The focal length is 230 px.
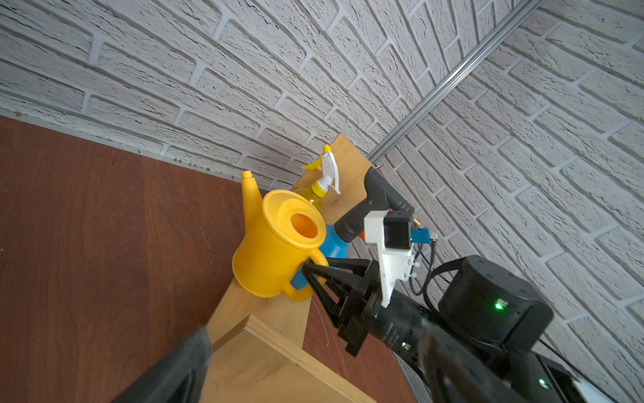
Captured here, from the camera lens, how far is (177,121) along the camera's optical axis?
0.486 m

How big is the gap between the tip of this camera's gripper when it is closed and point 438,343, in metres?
0.047

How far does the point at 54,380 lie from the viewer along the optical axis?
0.232m

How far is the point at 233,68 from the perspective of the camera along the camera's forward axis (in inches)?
17.74

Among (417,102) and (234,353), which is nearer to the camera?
(234,353)

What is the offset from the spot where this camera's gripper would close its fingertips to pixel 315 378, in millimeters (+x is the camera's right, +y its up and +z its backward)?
(-2, -78, -87)

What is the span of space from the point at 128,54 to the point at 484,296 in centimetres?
58.0

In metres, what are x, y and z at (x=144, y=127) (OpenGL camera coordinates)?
(-0.358, 0.155, -0.467)

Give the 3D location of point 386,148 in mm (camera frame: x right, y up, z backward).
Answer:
(249, 195, -803)

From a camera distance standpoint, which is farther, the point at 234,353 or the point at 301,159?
the point at 301,159

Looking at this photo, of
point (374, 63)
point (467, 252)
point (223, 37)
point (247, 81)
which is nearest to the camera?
point (223, 37)

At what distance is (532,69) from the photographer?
578mm

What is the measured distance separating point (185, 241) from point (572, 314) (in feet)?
2.624

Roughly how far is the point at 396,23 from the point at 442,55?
0.685 feet

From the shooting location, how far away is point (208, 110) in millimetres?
493

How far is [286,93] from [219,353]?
505 millimetres

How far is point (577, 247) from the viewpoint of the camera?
483mm

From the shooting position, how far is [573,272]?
0.481 meters

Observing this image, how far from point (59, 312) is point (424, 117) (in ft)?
2.974

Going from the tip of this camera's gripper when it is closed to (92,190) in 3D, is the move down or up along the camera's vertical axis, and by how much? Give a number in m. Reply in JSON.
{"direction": "up", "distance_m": 0.078}

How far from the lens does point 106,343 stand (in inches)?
10.73

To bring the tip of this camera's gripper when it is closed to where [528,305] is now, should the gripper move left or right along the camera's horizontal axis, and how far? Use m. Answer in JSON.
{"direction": "right", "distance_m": 0.171}

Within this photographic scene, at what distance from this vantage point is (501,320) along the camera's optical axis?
0.189 m

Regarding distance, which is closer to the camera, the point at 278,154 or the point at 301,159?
the point at 278,154

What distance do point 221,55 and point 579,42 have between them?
0.804 m

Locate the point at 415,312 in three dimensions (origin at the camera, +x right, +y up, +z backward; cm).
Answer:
(10.8, -10.7, -24.7)

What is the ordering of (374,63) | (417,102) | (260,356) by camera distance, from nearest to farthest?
(260,356), (374,63), (417,102)
